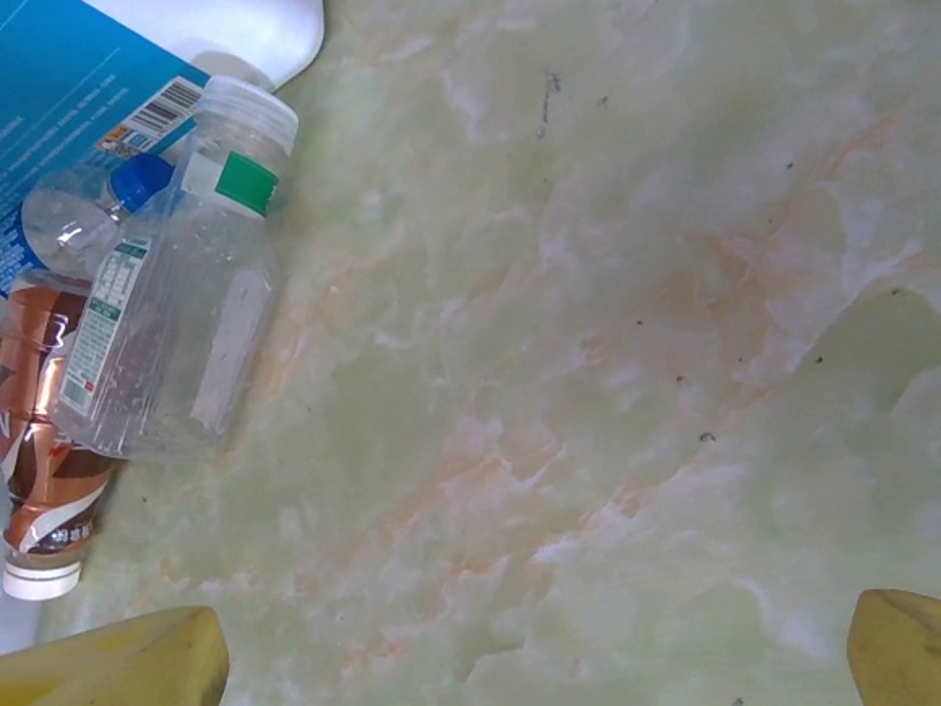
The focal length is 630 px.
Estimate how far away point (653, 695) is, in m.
0.180
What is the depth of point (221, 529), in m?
0.287
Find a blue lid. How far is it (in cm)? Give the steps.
Position in the image: (146, 174)
Edge pixels: (115, 198), (163, 159)
Size in pixels = sqrt((163 - 115)^2 + (198 - 159)^2) = 62 px
Actual size: about 3.1 cm
Depth = focal length * actual size / size in pixels = 630 * 3.1 / 62 = 31.5 cm
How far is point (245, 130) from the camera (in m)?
0.264
